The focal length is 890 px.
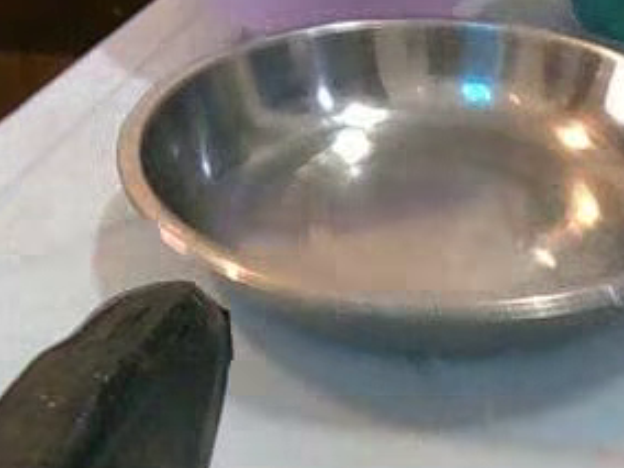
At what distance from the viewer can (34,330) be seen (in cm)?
22.2

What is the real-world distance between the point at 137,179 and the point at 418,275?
0.239 ft

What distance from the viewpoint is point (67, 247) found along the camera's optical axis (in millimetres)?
252

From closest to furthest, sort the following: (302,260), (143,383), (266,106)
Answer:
(143,383) < (302,260) < (266,106)

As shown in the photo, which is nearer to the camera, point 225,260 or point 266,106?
point 225,260

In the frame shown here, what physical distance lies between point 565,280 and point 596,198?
1.51 inches

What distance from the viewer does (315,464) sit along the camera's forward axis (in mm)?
178

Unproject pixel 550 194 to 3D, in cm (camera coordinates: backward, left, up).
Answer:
(-25.5, -6.9, 1.2)

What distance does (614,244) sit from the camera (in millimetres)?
231

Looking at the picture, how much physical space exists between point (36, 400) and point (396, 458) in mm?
115

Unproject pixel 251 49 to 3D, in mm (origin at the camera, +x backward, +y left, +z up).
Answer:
(-280, 17, 56)

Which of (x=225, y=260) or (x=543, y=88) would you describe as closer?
(x=225, y=260)

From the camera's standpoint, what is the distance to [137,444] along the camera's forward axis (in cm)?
7.6

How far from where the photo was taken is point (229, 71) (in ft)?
0.90

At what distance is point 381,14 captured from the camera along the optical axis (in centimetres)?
31.5

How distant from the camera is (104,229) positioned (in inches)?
10.15

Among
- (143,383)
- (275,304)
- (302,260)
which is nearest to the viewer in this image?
(143,383)

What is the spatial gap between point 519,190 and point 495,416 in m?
0.09

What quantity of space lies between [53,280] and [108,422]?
17.4 centimetres

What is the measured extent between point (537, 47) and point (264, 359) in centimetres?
14.5

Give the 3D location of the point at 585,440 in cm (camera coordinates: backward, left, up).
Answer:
(-17.9, -5.7, -4.3)

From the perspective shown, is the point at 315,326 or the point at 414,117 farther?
the point at 414,117

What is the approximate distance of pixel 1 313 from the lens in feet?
0.75
